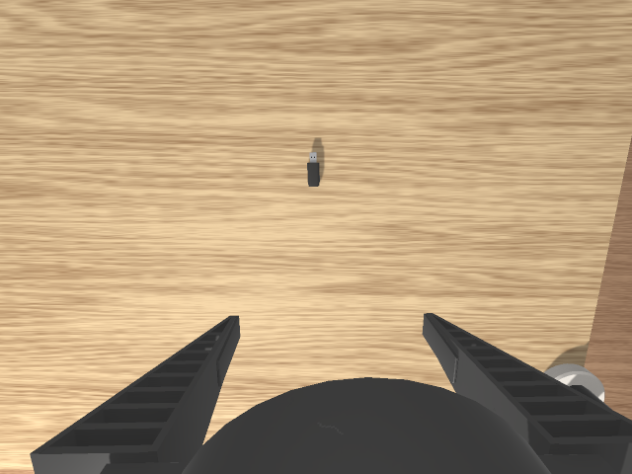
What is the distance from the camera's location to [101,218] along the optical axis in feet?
1.402

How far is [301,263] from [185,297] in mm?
167

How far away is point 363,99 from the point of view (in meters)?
0.393

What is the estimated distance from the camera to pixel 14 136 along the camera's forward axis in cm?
40.5

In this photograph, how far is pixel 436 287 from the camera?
446mm

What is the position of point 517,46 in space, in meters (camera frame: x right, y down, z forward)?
(0.231, -0.217, 0.379)

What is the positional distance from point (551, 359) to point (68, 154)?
69.9 centimetres

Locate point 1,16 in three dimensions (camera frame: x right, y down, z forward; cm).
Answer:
(-35.6, -25.0, 37.5)

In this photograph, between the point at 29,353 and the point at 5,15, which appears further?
the point at 29,353

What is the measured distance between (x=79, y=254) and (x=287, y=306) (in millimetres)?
284

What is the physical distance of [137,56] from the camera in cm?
38.4

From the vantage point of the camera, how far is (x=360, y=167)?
0.411 metres

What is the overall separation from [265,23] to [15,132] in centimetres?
33.1

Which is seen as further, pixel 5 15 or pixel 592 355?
pixel 592 355

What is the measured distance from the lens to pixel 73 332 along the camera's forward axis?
46.4 cm

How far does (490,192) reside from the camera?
1.367ft

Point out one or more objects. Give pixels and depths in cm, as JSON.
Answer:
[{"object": "plug", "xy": [313, 171], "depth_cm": 40.1}]

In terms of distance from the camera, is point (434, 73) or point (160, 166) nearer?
point (434, 73)
